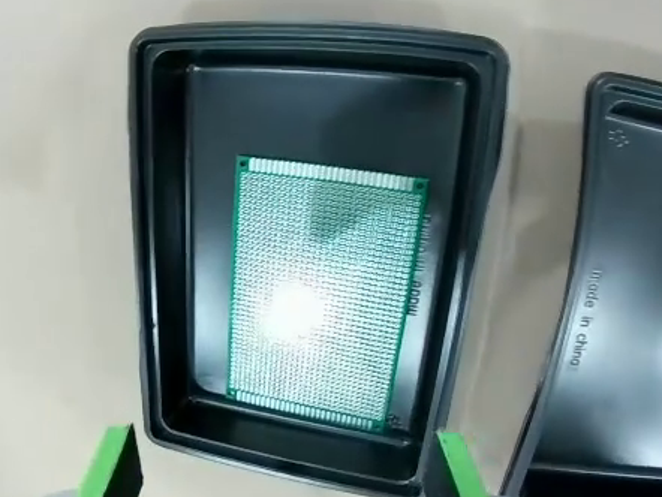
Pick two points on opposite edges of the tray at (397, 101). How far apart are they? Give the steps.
Actual span ≈ 13.2 cm
Opposite edges: (136, 238), (470, 270)
Apparent span = √((470 - 136)² + (270 - 238)²) = 336 px
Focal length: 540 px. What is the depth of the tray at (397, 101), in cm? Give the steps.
Distance from the camera = focal length × actual span / apparent span = 540 × 13.2 / 336 = 21.2 cm
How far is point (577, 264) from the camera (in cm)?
16.8
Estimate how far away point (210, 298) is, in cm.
24.9
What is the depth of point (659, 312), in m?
0.190
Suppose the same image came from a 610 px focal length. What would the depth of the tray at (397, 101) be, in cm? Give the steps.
Distance from the camera = focal length × actual span / apparent span = 610 × 13.2 / 336 = 24.0 cm
